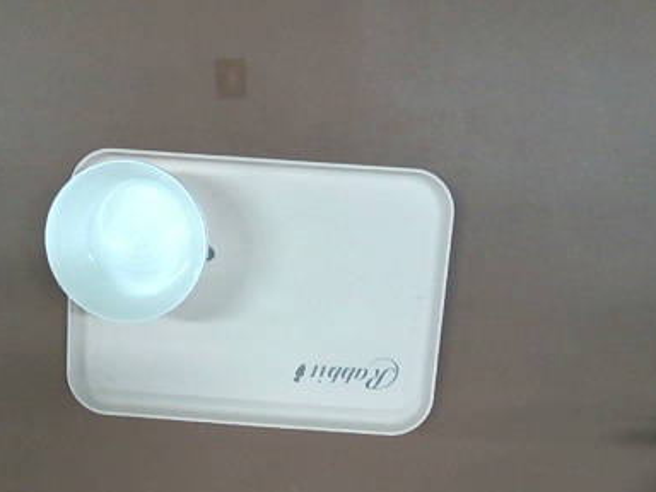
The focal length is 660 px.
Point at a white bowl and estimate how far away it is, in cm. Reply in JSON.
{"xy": [127, 246], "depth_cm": 52.6}
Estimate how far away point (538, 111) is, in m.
0.518
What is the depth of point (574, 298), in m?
0.541
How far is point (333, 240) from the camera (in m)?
0.537
